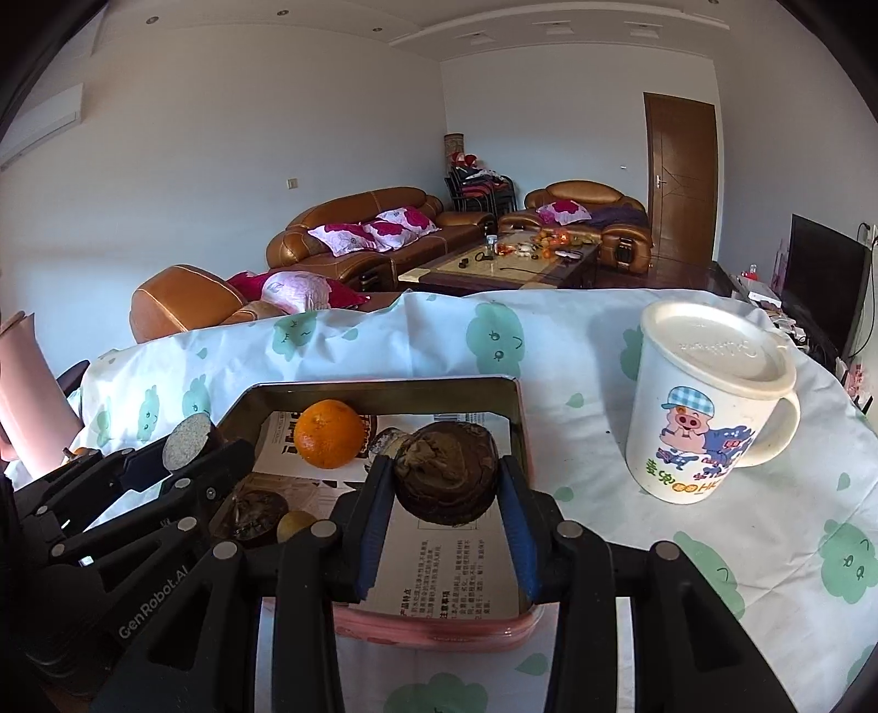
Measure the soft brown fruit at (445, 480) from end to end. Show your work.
Actual size ≈ 3.7 cm
Edges: (441, 525), (451, 419)
Size in the image = √((451 - 441)² + (525 - 419)²) = 106 px
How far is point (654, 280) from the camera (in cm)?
268.1
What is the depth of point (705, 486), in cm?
14.2
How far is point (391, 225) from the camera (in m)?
2.58
